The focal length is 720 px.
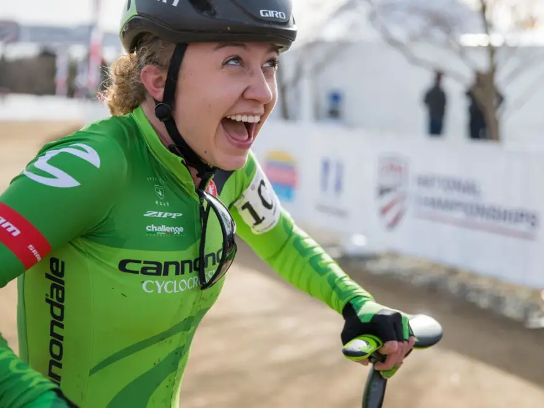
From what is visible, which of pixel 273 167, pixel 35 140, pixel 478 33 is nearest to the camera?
pixel 273 167

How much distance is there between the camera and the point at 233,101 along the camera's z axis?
176 centimetres

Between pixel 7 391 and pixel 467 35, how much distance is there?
43.0ft

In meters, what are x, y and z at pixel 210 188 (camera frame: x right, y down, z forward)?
(-0.18, -0.05, 2.13)

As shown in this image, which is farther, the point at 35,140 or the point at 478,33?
the point at 35,140

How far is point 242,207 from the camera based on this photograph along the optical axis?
92.3 inches

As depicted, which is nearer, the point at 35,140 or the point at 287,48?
the point at 287,48

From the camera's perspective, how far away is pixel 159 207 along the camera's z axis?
1805 mm

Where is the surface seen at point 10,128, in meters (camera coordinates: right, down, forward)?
(-9.92, -2.85, 27.82)

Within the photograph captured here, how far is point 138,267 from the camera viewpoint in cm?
174

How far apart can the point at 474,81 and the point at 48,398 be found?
38.7ft

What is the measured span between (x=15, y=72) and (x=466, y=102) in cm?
2986

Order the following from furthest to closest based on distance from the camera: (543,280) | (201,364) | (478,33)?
(478,33) → (543,280) → (201,364)

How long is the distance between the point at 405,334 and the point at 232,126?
2.51ft

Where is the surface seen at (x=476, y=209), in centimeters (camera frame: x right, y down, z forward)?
(196, 5, 685)

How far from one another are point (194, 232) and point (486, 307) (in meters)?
5.52

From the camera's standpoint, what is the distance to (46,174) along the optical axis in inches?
59.6

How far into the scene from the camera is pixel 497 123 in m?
10.7

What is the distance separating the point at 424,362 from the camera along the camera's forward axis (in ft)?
17.7

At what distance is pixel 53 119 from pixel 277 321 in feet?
91.7

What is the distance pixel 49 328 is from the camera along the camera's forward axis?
180 centimetres

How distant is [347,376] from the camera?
512cm

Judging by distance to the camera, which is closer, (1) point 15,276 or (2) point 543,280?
(1) point 15,276
